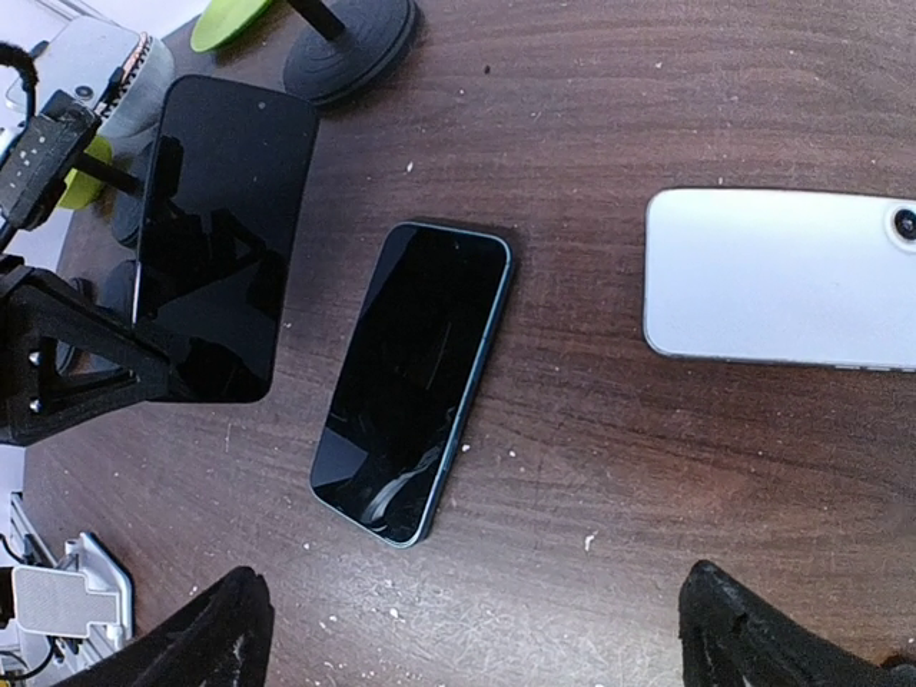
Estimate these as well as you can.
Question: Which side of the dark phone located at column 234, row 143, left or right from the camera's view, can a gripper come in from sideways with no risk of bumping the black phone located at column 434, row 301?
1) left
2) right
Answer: 1

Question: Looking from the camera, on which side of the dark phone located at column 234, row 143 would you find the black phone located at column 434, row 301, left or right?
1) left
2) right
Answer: 2

